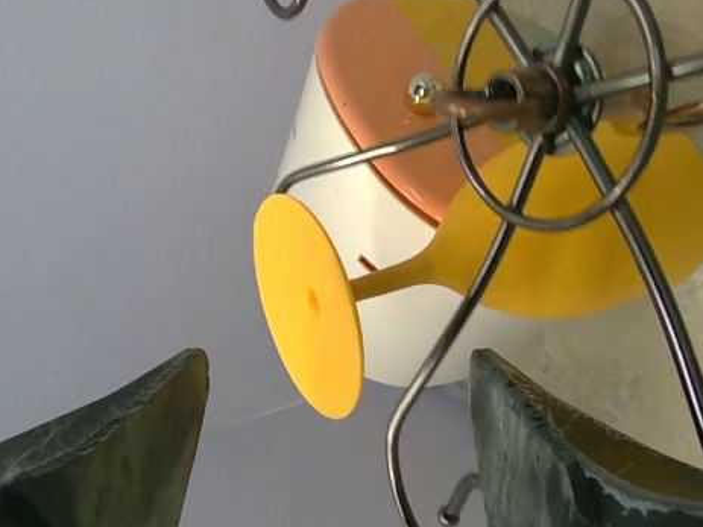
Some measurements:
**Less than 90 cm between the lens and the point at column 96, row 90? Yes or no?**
Yes.

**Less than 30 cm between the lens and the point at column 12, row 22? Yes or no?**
No.

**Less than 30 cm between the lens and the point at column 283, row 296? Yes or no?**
Yes.

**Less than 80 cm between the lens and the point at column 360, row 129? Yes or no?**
Yes.

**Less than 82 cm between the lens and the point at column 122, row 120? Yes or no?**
Yes.

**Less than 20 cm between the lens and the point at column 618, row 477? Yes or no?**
Yes.

